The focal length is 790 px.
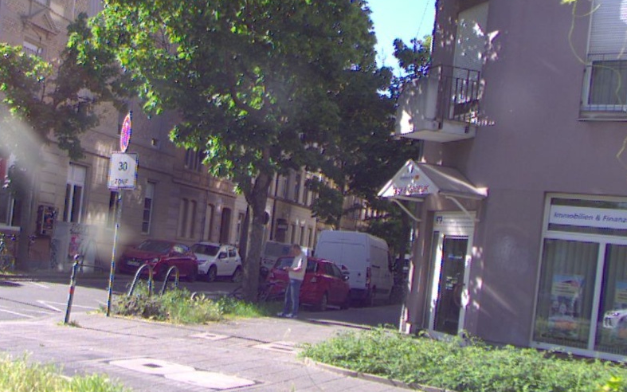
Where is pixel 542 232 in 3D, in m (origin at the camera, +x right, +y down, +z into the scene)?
(3.87, 0.63, 14.35)

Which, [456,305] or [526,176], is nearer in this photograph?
[526,176]

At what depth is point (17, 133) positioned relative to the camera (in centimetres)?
2016

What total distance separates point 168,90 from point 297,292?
5.49 meters

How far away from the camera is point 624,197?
551 inches

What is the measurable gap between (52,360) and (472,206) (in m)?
9.45

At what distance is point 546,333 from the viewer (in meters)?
14.6

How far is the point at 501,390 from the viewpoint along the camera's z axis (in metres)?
8.56

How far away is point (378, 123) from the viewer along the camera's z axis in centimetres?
3483

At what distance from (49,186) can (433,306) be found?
1722 centimetres

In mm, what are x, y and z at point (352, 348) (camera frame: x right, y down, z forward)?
(459, 1820, 9810)

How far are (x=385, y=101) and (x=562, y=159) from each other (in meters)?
18.0

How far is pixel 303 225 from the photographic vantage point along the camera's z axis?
58.3 metres

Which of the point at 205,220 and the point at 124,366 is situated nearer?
the point at 124,366

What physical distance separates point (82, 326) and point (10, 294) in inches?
178

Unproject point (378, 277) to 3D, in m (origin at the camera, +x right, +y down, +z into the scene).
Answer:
(2.17, 2.73, 27.68)

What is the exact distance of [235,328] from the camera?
535 inches

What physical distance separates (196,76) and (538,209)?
789 cm

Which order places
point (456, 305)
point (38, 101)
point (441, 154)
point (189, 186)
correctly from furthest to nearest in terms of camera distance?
point (189, 186)
point (38, 101)
point (456, 305)
point (441, 154)

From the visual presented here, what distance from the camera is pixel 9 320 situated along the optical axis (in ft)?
38.0

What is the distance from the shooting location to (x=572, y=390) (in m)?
8.44

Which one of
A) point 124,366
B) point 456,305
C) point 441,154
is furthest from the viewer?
point 456,305

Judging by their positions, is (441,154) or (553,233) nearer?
(553,233)
